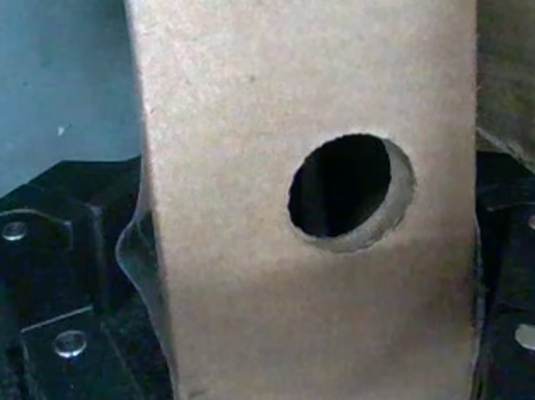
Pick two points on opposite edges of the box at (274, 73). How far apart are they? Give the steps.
Actual size ≈ 5.1 cm
Endpoints: (138, 73), (476, 73)
Size in pixels = 476 - 138 = 338 px
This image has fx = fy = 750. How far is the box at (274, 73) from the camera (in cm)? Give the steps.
Depth = focal length · actual size / size in pixels = 750 · 5.1 / 338 = 11.3 cm
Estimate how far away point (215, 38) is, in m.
0.104
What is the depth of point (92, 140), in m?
0.272
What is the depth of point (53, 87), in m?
0.264
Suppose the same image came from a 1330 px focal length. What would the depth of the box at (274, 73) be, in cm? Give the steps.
Depth = focal length · actual size / size in pixels = 1330 · 5.1 / 338 = 20.1 cm
